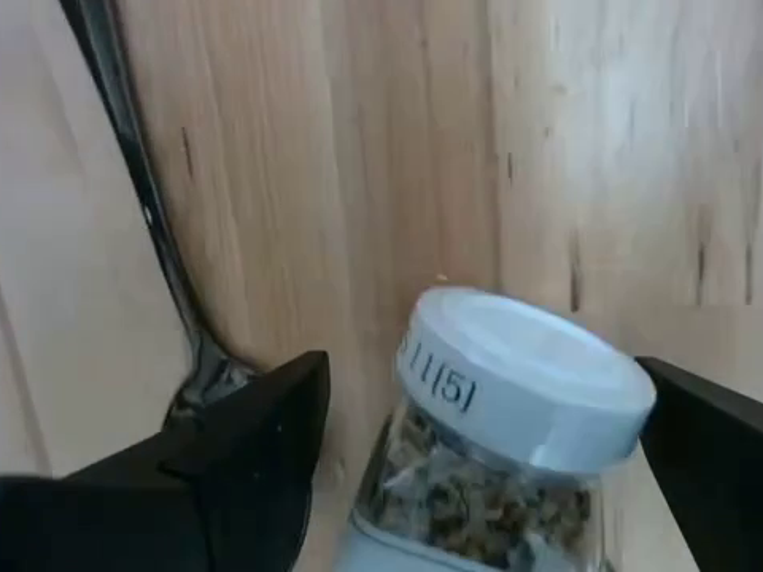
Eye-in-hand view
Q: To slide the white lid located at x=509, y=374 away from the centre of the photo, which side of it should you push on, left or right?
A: left
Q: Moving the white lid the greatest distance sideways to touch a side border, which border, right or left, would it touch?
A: left
